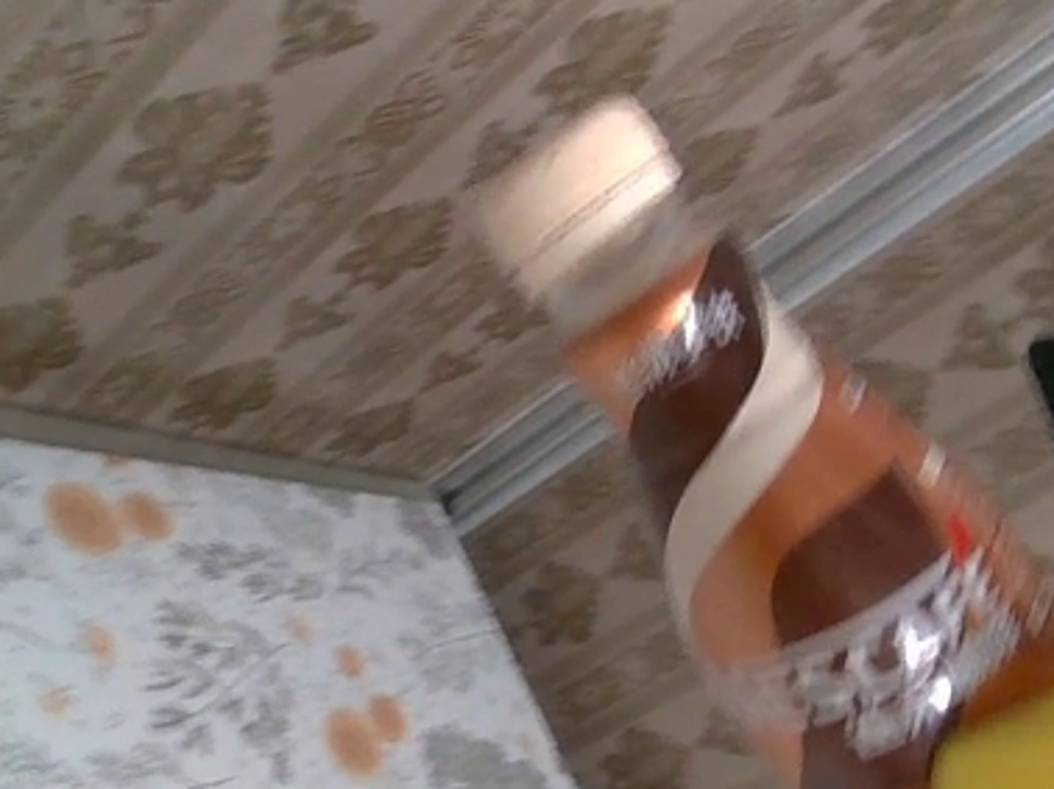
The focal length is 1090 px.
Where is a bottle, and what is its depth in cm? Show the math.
Location: (860, 609)
Opposite edges: (678, 622), (927, 438)
Size in the image = √((927 − 678)² + (622 − 438)²) = 310 px
Physical size ≈ 5.2 cm
Depth = focal length × physical size ÷ size in the image = 1090 × 5.2 ÷ 310 = 18.3 cm
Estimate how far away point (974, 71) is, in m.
0.657
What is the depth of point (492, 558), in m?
0.874
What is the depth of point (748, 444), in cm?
17.3
